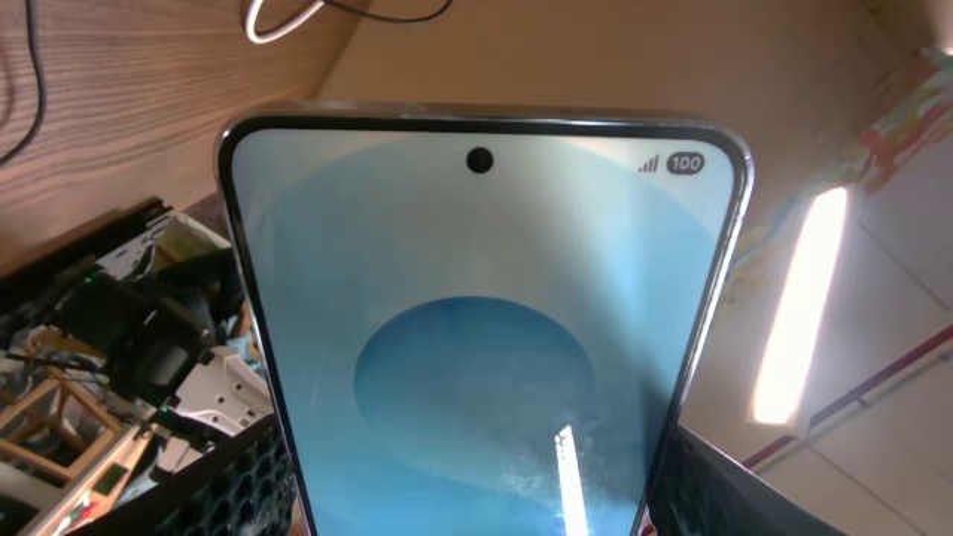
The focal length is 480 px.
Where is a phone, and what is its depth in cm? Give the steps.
Pixel: (481, 250)
Edges: (255, 320), (708, 320)
Apparent span = 708 - 255 = 453 px
Real span: about 7.4 cm
Depth = focal length * real span / apparent span = 480 * 7.4 / 453 = 7.8 cm
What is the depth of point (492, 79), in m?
0.818
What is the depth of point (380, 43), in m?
0.811
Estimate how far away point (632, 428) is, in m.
0.087
